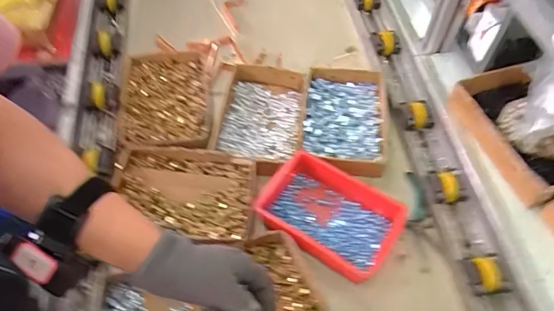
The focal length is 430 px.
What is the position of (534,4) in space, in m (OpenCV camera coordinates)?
(0.315, -0.185, 0.528)

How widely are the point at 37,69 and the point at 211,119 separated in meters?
0.36

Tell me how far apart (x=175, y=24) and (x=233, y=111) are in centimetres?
37.9

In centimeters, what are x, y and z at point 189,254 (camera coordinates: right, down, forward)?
(-8.2, 9.3, 40.5)

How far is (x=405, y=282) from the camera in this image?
647mm

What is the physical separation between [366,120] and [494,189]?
0.25 metres

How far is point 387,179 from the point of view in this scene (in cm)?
75.8

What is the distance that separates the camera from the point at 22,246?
1.268 feet

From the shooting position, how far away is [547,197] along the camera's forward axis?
600 mm

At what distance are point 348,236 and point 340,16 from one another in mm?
536

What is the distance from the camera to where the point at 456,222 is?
2.224 ft

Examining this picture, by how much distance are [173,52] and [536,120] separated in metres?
0.65

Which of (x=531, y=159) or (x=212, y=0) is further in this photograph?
(x=212, y=0)

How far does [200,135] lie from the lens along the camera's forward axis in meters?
0.77

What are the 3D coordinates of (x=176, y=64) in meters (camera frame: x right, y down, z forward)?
(-0.199, -0.181, 0.855)

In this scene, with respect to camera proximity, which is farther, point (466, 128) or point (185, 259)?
point (466, 128)

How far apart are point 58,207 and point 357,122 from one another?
55.6 cm

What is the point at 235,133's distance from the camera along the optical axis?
79.0cm

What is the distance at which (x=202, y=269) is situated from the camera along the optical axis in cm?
40.5

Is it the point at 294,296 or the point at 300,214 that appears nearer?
the point at 294,296

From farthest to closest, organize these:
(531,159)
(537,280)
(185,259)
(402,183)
(402,183), (531,159), (537,280), (185,259)

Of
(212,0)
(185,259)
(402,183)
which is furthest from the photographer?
(212,0)

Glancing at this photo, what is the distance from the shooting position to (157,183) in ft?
2.32
